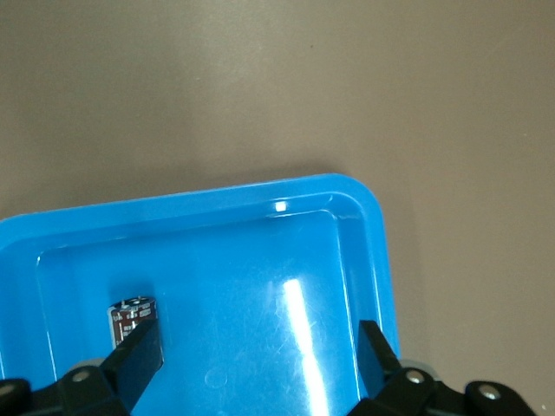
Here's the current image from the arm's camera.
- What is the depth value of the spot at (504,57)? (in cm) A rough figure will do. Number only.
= 28
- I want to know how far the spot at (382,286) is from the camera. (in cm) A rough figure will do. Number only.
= 23
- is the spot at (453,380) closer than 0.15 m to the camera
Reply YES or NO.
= NO
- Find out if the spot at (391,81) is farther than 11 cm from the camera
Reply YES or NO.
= YES
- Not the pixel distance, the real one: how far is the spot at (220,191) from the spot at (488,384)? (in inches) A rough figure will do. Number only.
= 6
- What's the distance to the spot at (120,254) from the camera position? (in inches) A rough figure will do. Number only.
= 9
